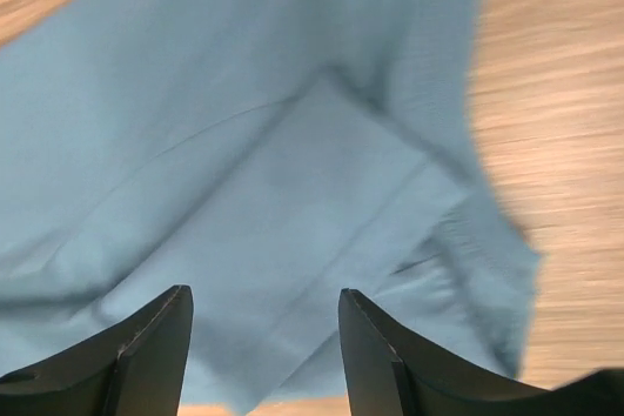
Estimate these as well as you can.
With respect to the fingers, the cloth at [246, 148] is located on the left.
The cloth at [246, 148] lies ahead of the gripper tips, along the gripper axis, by 11.6 cm.
